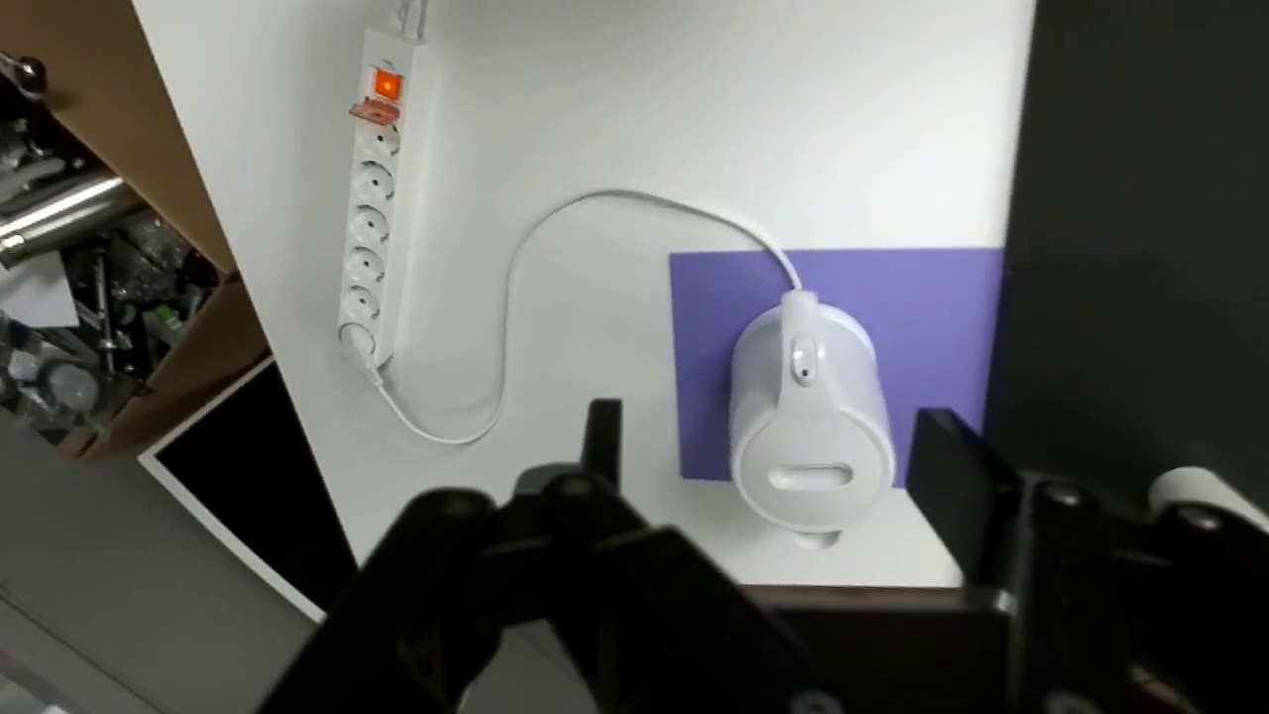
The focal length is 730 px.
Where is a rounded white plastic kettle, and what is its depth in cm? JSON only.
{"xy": [811, 455], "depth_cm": 57.0}
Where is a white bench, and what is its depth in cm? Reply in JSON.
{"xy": [594, 99], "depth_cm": 63.0}
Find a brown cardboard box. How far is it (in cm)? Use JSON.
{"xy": [163, 148], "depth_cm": 109.0}
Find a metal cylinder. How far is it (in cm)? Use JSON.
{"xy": [74, 211], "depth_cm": 104.3}
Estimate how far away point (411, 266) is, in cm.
73.2
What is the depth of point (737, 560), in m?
0.835
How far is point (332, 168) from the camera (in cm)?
70.1
